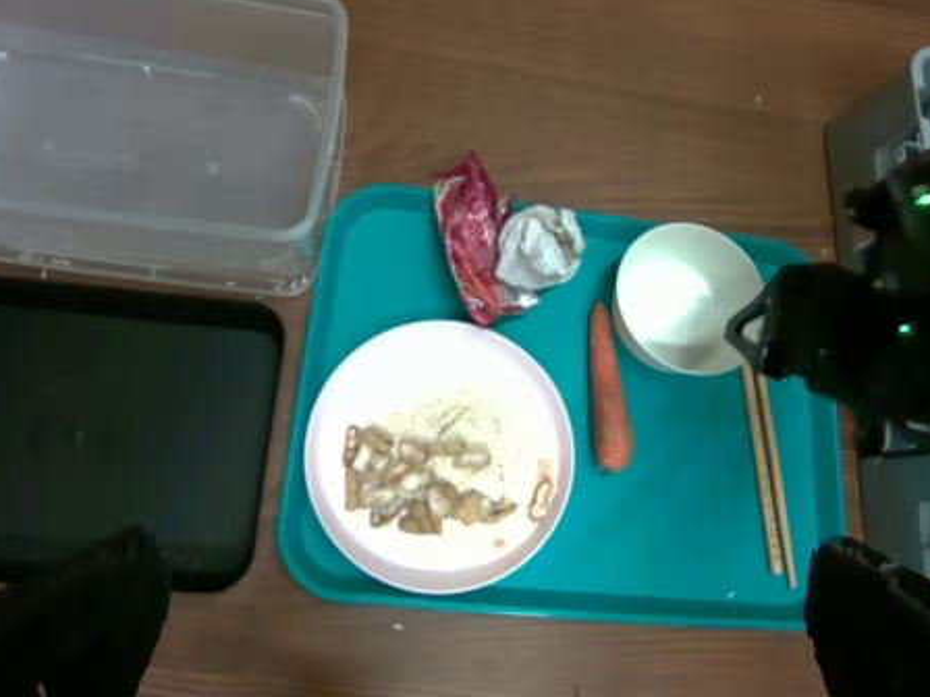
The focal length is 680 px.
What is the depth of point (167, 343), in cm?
47.8
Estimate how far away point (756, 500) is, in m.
0.514
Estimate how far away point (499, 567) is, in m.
0.456
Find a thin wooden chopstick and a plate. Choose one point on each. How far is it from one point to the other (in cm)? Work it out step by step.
Thin wooden chopstick: at (781, 517), depth ≈ 51.1 cm
Plate: at (430, 357), depth ≈ 49.1 cm
Offset across the image ≈ 29.2 cm
Depth offset = 51.1 - 49.1 = 2.0 cm
Distance = √(offset across the image² + depth offset²) = √(29.2² + 2.0²) = 29.3 cm
